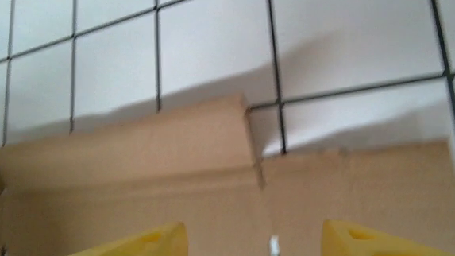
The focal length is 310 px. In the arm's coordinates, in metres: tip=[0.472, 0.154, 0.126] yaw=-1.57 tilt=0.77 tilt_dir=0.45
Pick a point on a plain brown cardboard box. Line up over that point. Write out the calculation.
Plain brown cardboard box: pixel (82, 192)
Spot straight below the gripper: (322, 212)
Gap right in the picture ~ -0.205 m
Gap up in the picture ~ 0.014 m
Picture right, in the arm's axes = (cos(yaw), sin(yaw)) = (cos(-1.57), sin(-1.57)) = (0.001, -1.000)
Picture up, in the arm's axes = (-sin(yaw), cos(yaw)) = (1.000, 0.001)
Move = gap right * picture right + gap up * picture up = -0.205 * (0.001, -1.000) + 0.014 * (1.000, 0.001) = (0.014, 0.205) m
Goal = tip + move = (0.472, 0.154) + (0.014, 0.205) = (0.486, 0.359) m
Distance to move = sqrt(0.014**2 + 0.205**2) = 0.205 m
Lined up before moving (within 0.02 m)? 0.205 >= 0.02, so no
